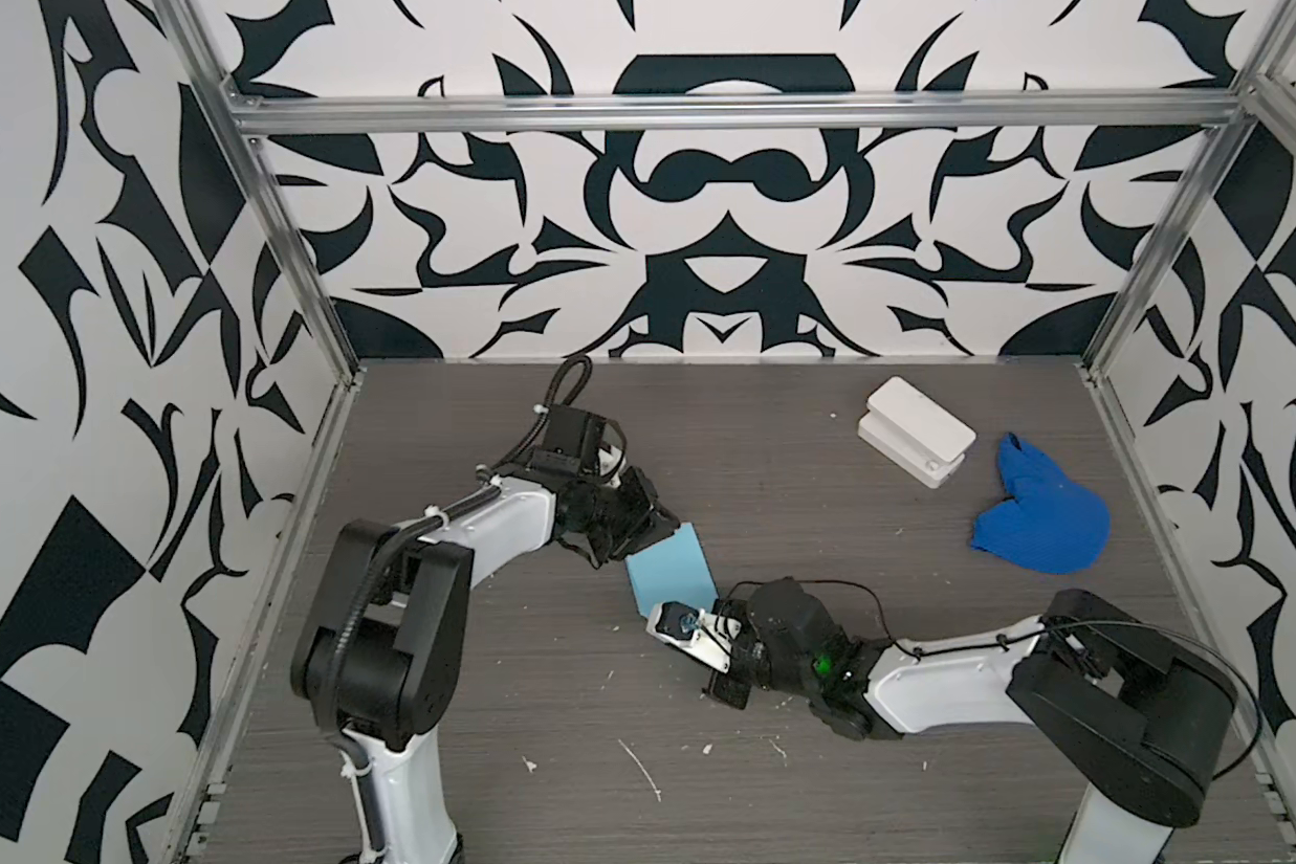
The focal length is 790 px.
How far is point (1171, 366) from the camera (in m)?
1.096
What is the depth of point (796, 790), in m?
0.839
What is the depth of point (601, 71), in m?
0.939
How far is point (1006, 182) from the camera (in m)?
1.060
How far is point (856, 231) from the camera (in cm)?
112.3
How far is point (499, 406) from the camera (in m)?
1.239
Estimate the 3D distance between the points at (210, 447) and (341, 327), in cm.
33.6
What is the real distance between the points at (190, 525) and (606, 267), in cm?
62.3
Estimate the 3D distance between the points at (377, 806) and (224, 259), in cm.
72.4
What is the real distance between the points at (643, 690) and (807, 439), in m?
0.440
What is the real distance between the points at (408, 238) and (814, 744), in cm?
84.5
